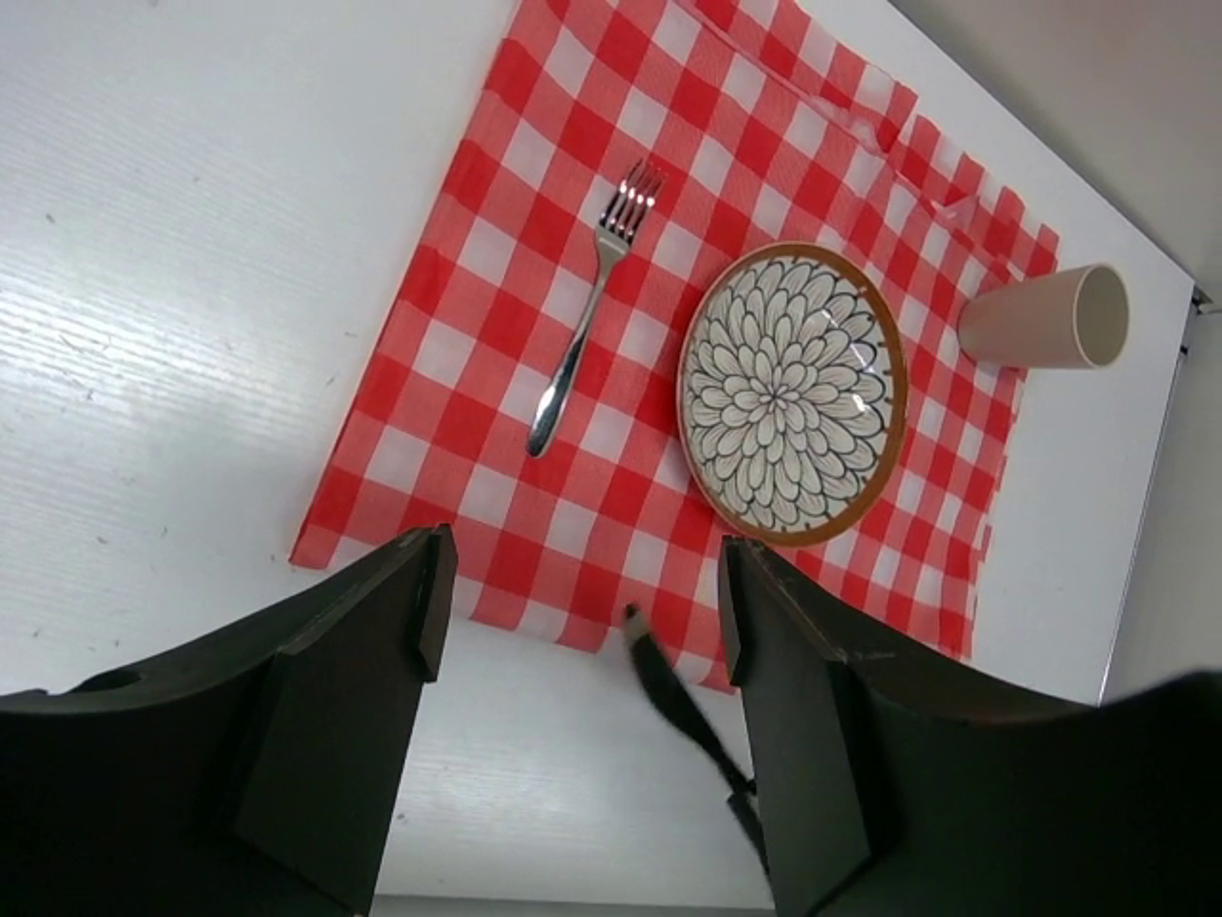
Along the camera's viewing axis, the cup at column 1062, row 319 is 55.1 cm out.
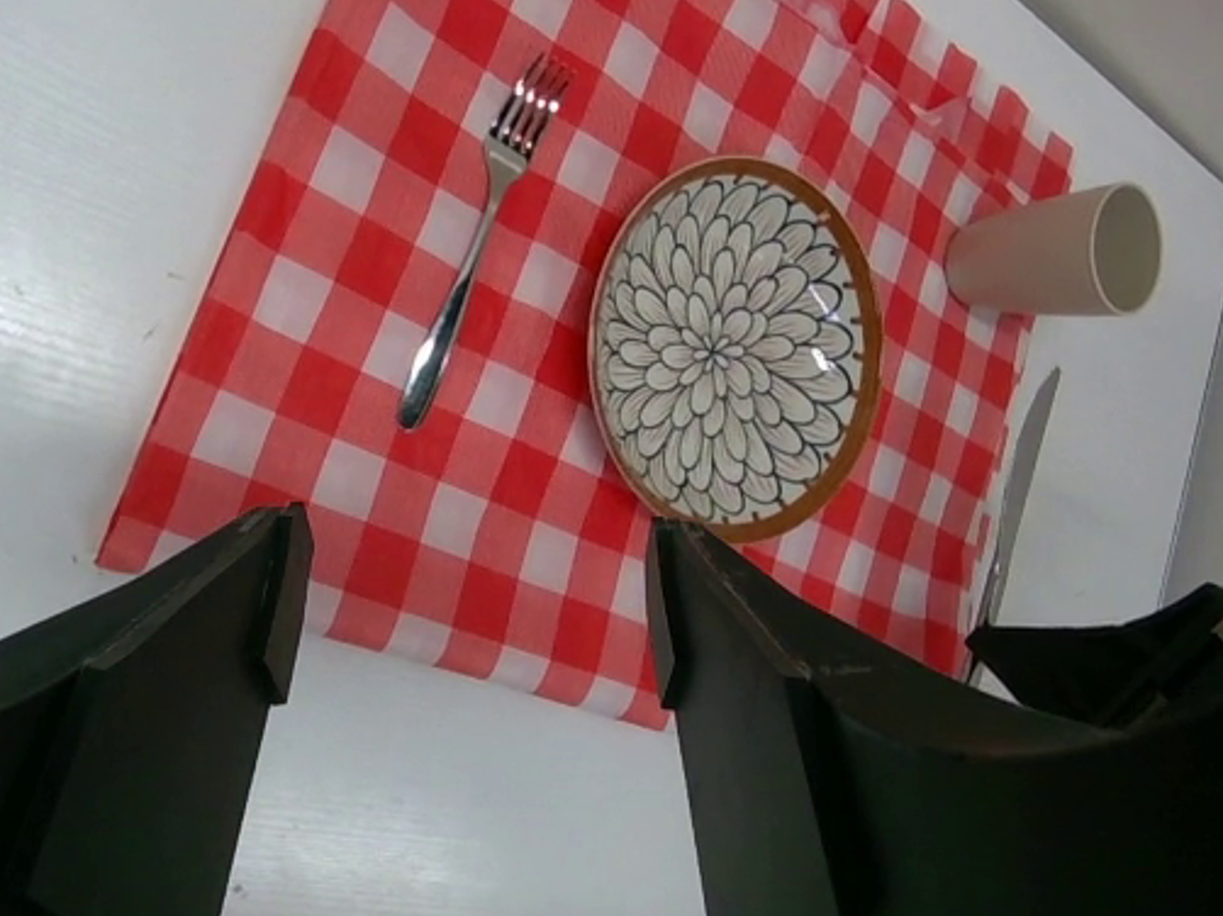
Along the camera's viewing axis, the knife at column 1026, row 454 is 68.6 cm out.
